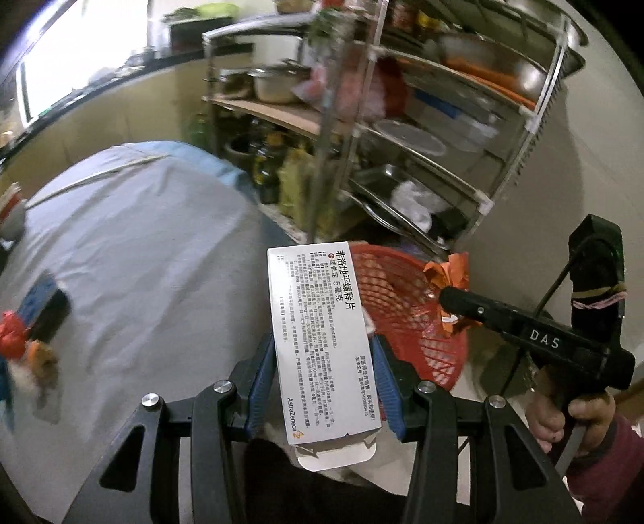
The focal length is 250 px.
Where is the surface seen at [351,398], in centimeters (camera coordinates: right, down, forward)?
(1.3, 5.4, 10.0)

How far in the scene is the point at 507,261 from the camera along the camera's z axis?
0.72 metres

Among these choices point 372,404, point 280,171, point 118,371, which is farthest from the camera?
point 280,171

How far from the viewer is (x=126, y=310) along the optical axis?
0.642 feet

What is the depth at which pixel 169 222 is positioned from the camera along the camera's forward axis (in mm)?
271

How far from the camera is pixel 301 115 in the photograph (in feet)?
1.90

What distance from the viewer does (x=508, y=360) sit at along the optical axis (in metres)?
0.82

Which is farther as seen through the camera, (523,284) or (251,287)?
(523,284)

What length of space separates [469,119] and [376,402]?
2.077 ft

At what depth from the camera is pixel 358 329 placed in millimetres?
112

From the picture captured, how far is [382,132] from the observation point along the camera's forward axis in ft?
1.45

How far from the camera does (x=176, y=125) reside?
1131mm

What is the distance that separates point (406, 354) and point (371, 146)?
2.612ft

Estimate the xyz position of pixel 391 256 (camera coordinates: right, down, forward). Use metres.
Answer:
(0.105, -0.031, 0.364)

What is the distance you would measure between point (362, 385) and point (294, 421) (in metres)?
0.04

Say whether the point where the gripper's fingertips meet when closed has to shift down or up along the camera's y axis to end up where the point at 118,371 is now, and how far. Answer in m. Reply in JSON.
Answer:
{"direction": "down", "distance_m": 0.054}

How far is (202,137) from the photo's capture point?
4.096 feet

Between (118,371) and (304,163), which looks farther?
(304,163)

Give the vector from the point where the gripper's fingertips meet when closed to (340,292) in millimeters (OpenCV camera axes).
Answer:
(9, -27, -12)

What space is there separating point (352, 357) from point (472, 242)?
894mm

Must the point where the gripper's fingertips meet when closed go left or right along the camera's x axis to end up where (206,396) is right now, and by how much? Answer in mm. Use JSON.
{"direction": "left", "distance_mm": 38}

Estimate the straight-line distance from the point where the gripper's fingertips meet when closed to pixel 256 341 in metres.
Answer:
0.10

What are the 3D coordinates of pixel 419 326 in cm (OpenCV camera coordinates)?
(16.5, 8.4, 38.9)

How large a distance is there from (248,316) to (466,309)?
183 millimetres

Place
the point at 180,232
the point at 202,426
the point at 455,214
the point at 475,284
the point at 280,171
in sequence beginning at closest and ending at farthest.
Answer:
1. the point at 202,426
2. the point at 180,232
3. the point at 455,214
4. the point at 280,171
5. the point at 475,284

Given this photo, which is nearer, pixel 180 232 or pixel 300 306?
pixel 300 306

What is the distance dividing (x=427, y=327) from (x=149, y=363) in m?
0.39
